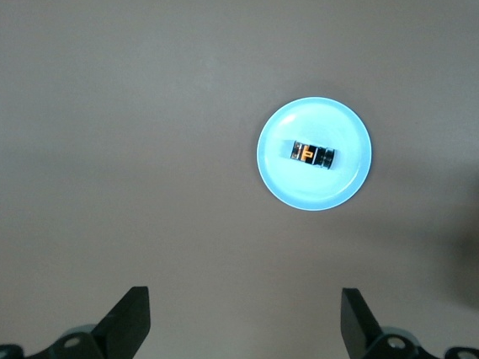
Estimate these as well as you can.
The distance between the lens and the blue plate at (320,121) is 534 mm.
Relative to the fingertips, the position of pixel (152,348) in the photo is lower.
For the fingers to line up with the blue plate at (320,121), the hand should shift 98 mm to the right.
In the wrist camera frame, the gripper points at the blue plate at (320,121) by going up.
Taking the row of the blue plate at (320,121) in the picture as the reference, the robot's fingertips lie below it.
